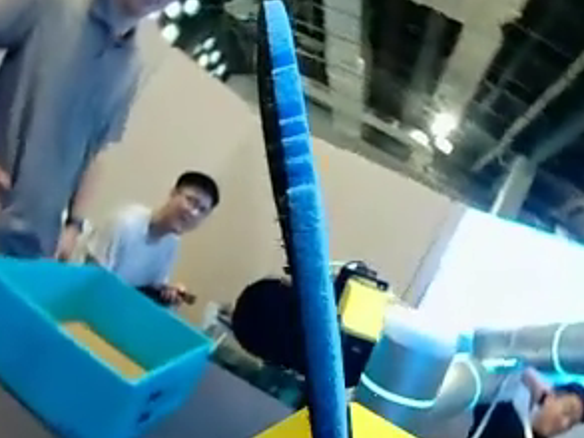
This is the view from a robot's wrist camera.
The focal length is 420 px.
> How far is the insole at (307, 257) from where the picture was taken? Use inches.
3.0 in.
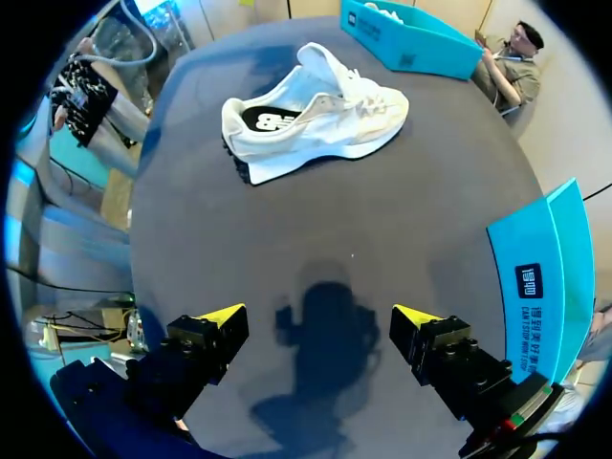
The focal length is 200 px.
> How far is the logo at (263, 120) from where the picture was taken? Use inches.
8.7 in.
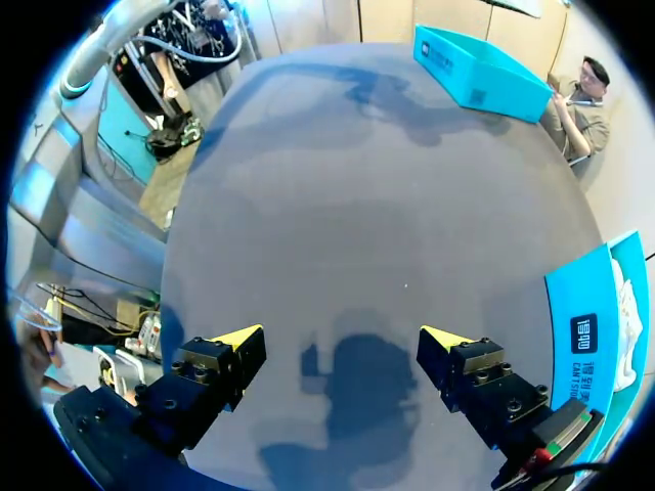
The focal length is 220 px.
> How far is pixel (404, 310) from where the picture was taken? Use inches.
9.5 in.
